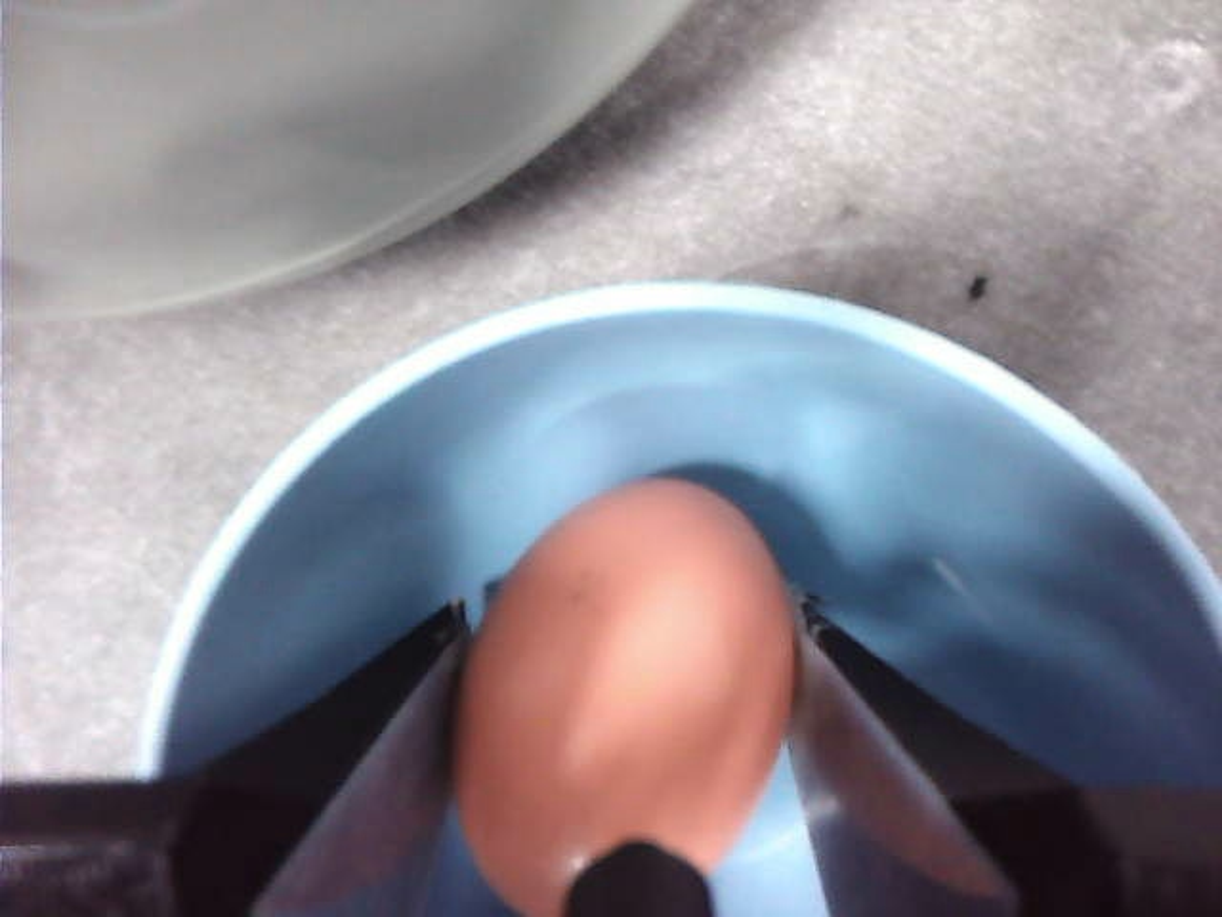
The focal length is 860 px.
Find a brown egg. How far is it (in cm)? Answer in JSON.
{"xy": [625, 696], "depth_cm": 9.8}
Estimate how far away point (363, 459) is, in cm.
10.0
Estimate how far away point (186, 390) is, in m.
0.159
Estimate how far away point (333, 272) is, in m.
0.156
